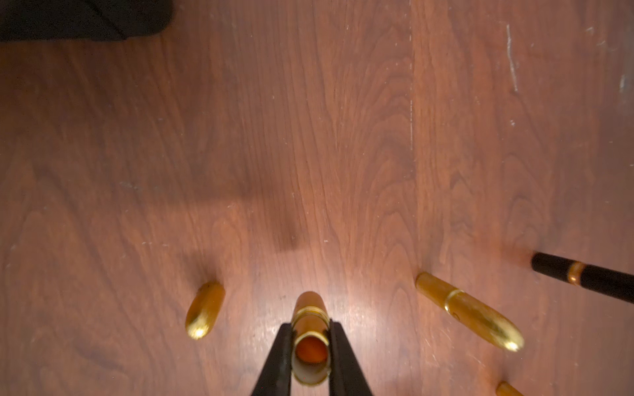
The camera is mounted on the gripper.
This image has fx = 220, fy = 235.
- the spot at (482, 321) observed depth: 5.5 in
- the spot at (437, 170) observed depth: 7.5 in
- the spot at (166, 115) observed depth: 5.7 in
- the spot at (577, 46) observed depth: 8.1 in
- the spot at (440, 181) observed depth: 7.6 in
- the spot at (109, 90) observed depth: 5.4 in
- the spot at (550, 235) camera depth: 8.9 in
